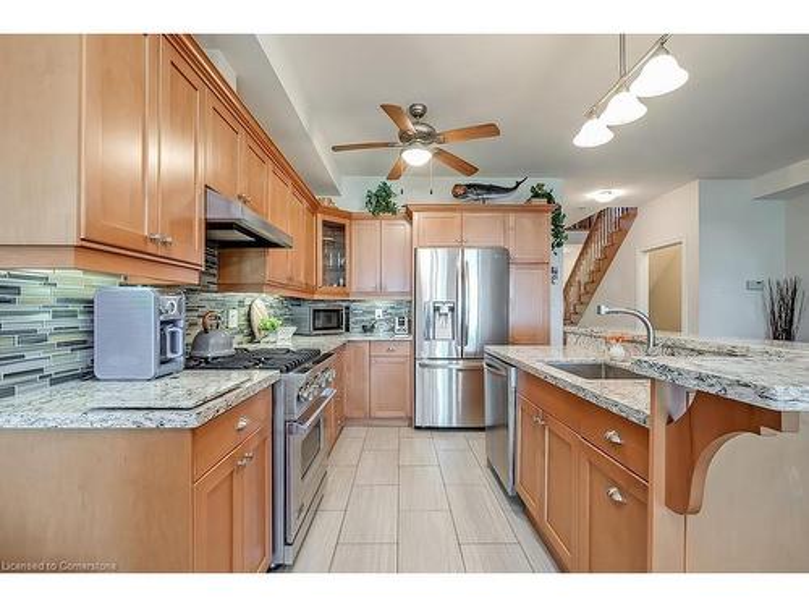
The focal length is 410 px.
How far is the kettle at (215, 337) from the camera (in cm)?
218.2
